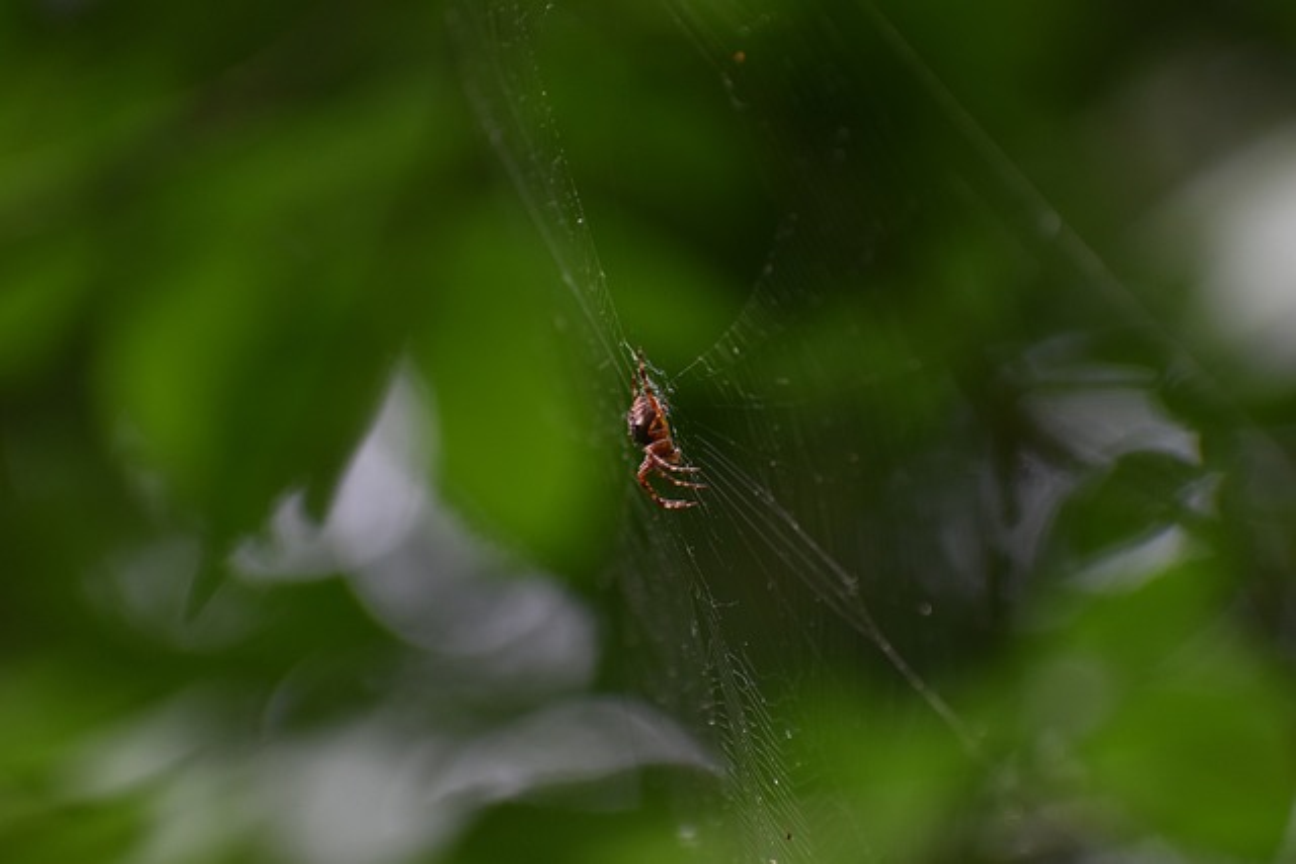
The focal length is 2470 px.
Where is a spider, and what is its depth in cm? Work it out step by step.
Location: (657, 442)
Opposite edges: (636, 353), (675, 508)
Size in the image = sqrt((675 - 636)^2 + (508 - 353)^2) = 160 px
Real size ≈ 1.9 cm
Depth = focal length * real size / size in the image = 2470 * 1.9 / 160 = 29.3 cm
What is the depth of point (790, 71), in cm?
33.7
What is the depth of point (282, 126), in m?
0.348
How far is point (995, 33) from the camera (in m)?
0.368
